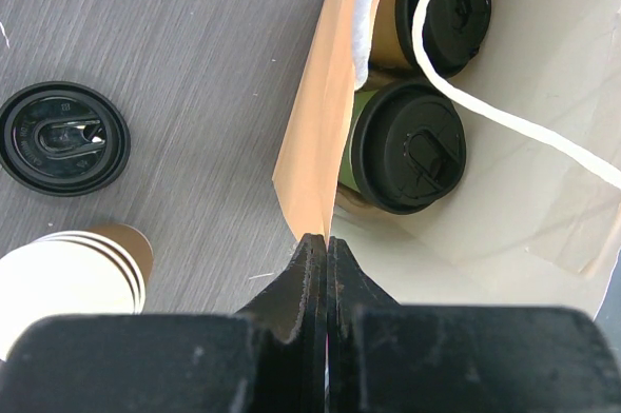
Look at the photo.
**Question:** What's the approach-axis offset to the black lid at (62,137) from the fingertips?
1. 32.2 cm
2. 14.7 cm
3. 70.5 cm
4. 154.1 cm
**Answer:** 2

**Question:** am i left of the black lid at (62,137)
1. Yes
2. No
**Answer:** 2

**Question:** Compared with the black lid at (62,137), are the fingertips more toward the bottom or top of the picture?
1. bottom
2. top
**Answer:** 1

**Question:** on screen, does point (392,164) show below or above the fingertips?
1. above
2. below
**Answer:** 1

